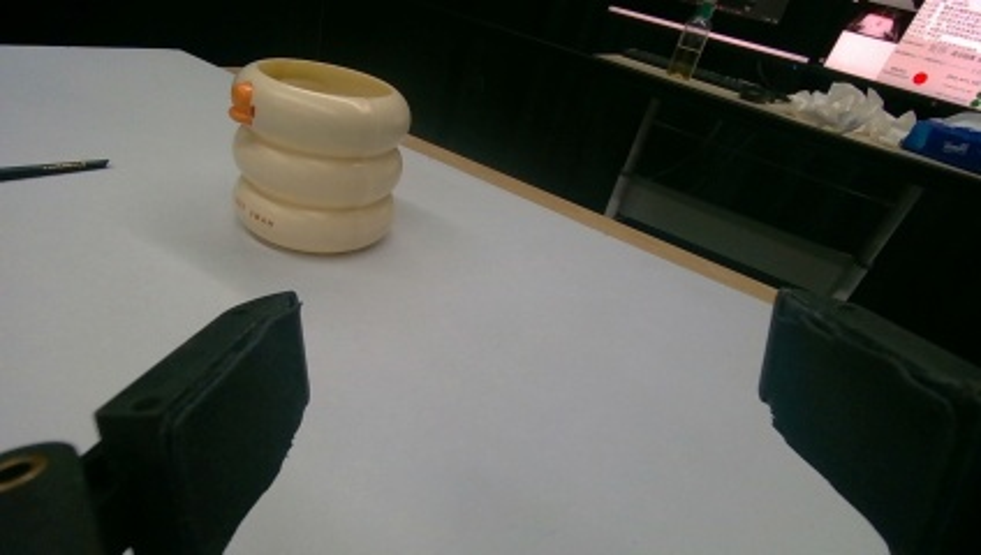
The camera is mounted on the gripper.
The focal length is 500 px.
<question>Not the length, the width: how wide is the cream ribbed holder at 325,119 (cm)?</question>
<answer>9.7 centimetres</answer>
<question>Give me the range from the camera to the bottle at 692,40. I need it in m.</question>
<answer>1.251 metres</answer>
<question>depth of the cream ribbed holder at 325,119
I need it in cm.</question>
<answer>27.0 centimetres</answer>
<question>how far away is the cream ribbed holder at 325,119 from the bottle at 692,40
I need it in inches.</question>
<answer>49.4 inches</answer>
